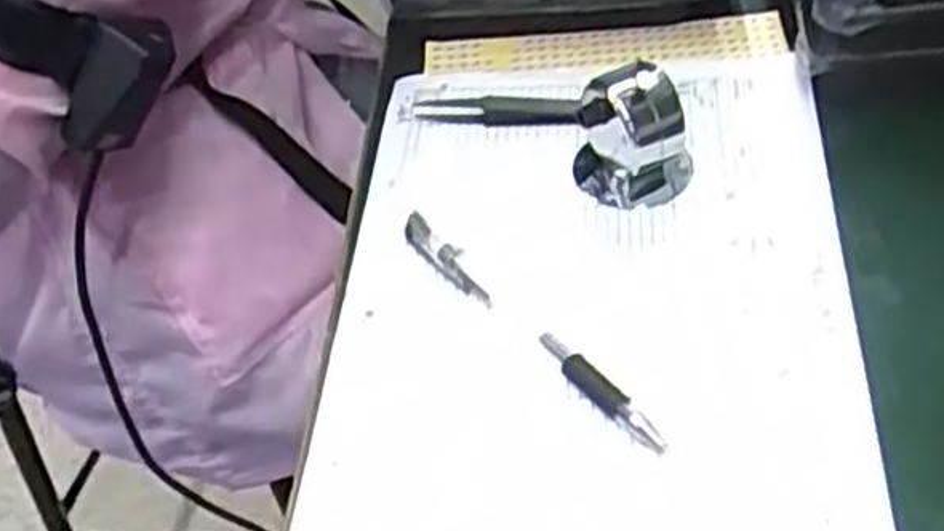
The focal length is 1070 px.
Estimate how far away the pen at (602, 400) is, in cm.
41.0
